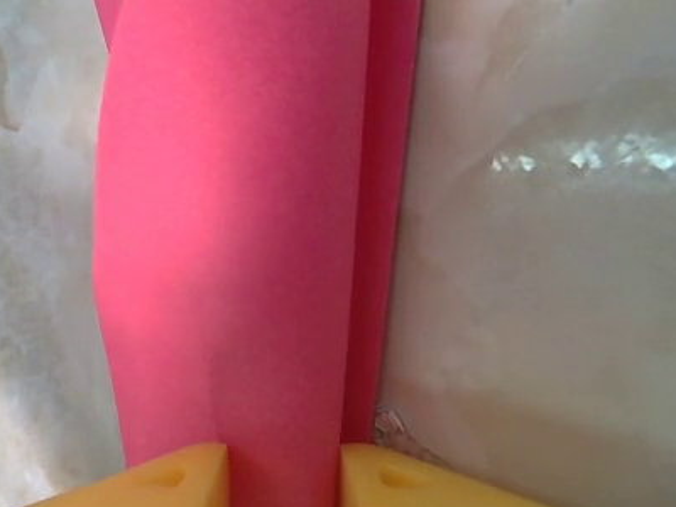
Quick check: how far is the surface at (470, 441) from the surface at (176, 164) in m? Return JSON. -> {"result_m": 0.054}
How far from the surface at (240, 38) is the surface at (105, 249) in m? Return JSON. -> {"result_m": 0.048}
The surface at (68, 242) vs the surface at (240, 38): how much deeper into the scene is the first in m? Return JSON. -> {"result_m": 0.080}
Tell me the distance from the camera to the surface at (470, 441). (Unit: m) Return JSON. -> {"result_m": 0.085}
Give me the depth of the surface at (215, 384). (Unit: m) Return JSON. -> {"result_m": 0.097}
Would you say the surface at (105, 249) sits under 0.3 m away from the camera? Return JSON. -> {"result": true}
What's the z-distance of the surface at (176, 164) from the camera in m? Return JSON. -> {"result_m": 0.093}
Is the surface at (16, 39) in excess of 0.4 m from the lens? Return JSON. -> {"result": false}
